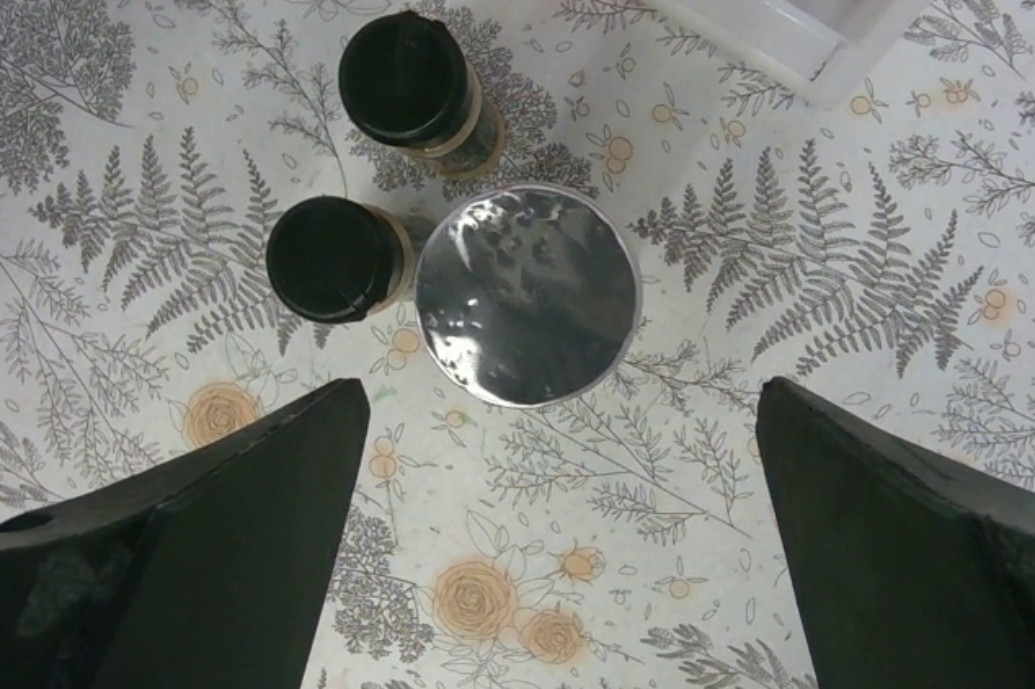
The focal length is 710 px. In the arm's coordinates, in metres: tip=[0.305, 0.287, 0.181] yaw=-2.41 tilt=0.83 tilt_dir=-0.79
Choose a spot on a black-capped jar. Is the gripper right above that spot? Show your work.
Black-capped jar: pixel (418, 105)
Going straight down, the gripper lands at: (565, 373)
Error right in the picture ~ -0.047 m
Error up in the picture ~ 0.077 m
Picture right, in the arm's axes = (cos(yaw), sin(yaw)) = (cos(-2.41), sin(-2.41)) = (-0.744, -0.668)
Picture up, in the arm's axes = (-sin(yaw), cos(yaw)) = (0.668, -0.744)
Move = error right * picture right + error up * picture up = -0.047 * (-0.744, -0.668) + 0.077 * (0.668, -0.744) = (0.086, -0.026) m
Goal = tip + move = (0.305, 0.287) + (0.086, -0.026) = (0.391, 0.261) m
Length of the move = sqrt(0.086**2 + (-0.026)**2) = 0.090 m
Lined up (within 0.02 m)? 0.090 >= 0.02, so no
